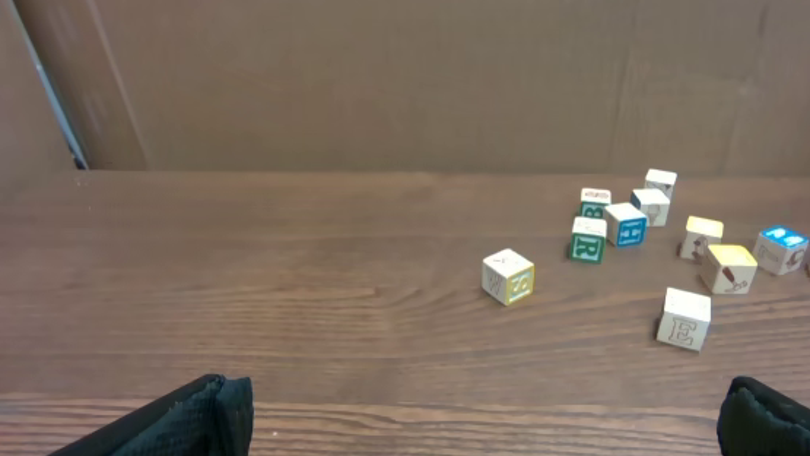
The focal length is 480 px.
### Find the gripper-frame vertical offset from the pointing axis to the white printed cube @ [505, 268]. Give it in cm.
down: 11.9 centimetres

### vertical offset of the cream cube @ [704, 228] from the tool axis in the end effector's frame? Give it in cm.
down: 11.2 centimetres

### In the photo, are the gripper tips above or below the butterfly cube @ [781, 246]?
below

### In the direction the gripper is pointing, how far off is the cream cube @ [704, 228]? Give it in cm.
32.0 centimetres

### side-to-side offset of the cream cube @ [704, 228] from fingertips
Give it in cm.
right: 21.6 centimetres

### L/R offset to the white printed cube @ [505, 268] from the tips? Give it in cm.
right: 3.1 centimetres

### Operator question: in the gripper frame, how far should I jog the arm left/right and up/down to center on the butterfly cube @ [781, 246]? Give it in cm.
right: 27.3 centimetres, down: 11.6 centimetres

